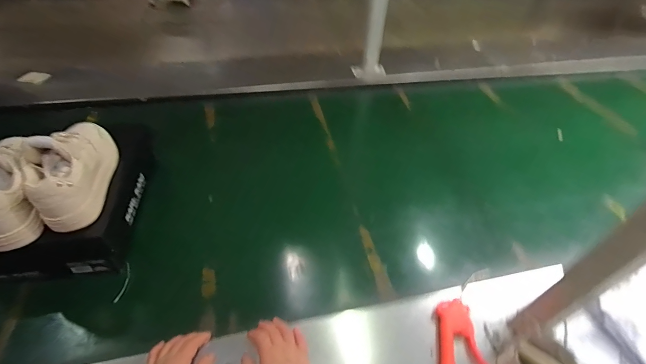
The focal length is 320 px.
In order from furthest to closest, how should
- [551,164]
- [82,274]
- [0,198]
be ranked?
[551,164], [82,274], [0,198]

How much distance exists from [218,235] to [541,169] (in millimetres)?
923

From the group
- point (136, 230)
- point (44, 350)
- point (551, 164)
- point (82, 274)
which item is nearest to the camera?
point (44, 350)

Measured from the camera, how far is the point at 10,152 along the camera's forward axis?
504 mm

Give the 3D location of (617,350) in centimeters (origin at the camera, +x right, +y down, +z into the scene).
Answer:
(43.3, 24.8, 47.9)

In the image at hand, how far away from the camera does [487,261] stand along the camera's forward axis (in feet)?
2.16

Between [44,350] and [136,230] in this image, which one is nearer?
[44,350]

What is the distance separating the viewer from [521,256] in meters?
0.65

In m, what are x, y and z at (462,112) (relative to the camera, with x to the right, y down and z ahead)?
(0.449, -0.224, 1.044)

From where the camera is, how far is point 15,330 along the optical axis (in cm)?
51.5

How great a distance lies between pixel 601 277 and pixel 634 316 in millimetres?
258

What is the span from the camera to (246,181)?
86.7 cm

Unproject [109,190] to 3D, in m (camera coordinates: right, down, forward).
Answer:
(-0.374, 0.015, 0.569)

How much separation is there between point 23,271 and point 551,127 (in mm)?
1339

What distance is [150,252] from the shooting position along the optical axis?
26.75 inches

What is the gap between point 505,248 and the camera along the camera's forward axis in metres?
0.66

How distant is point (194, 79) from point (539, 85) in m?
1.14

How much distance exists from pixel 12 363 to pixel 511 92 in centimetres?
135.2

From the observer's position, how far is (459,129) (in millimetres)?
1029

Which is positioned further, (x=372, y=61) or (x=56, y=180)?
(x=372, y=61)

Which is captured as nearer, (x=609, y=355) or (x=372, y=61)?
(x=609, y=355)

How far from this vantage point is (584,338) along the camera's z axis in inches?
20.04

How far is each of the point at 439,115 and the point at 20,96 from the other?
1206 mm
